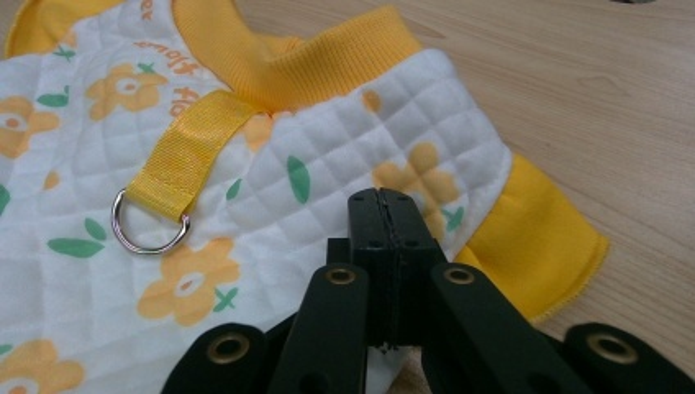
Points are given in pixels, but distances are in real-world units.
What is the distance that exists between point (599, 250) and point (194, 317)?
116mm

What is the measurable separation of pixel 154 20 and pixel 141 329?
0.405ft

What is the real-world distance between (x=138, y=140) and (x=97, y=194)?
23mm

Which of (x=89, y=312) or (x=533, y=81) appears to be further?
(x=533, y=81)

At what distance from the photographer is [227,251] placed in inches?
4.36

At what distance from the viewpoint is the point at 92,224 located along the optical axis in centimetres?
11.6

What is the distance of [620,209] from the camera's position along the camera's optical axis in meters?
0.120

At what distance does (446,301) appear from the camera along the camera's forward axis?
0.205ft

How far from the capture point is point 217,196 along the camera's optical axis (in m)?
0.109

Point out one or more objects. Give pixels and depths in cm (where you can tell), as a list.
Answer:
- metal D-ring (149,224)
- yellow sleeve (531,238): 10.1 cm

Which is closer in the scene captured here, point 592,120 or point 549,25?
point 592,120

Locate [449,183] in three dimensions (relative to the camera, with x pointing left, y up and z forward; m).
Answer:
(-0.029, 0.004, 0.101)

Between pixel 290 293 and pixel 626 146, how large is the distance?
5.41 inches

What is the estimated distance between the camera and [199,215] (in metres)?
0.107

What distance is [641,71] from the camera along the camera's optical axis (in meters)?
0.159

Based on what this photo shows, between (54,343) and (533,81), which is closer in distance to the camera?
(54,343)

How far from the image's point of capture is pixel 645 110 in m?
0.146

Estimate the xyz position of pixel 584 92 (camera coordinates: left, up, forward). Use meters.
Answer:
(-0.102, 0.044, 0.152)
